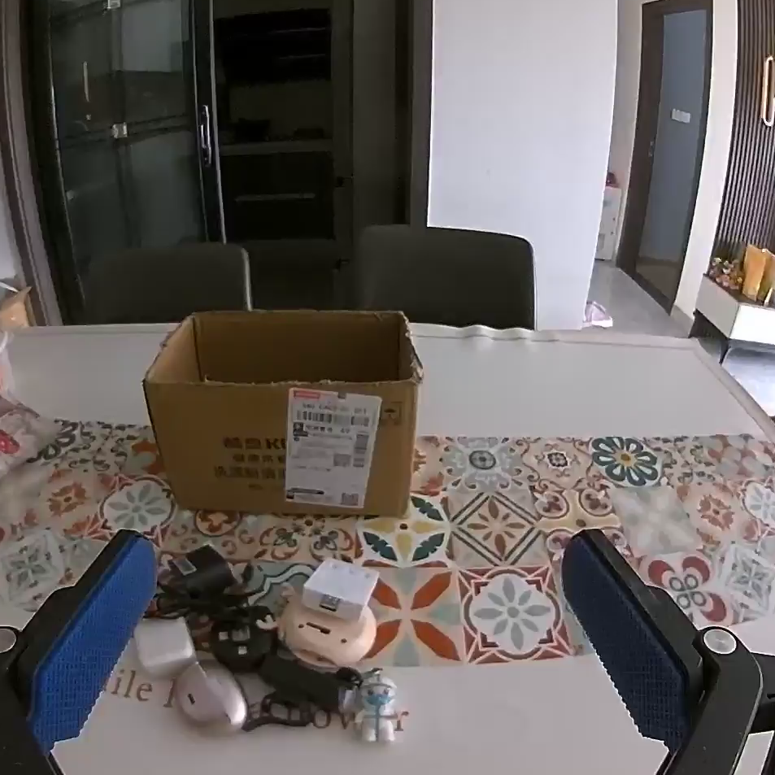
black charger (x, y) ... <207, 570>
